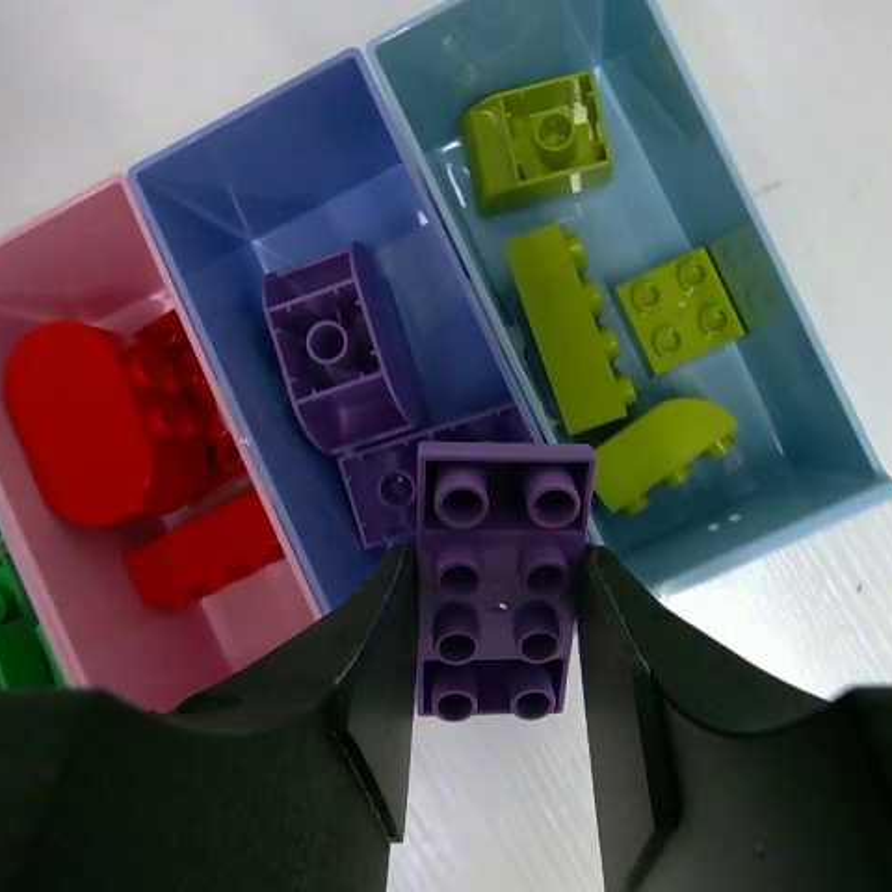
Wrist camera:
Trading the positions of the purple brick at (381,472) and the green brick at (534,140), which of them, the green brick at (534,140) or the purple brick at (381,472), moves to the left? the green brick
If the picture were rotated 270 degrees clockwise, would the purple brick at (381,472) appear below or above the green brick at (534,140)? below
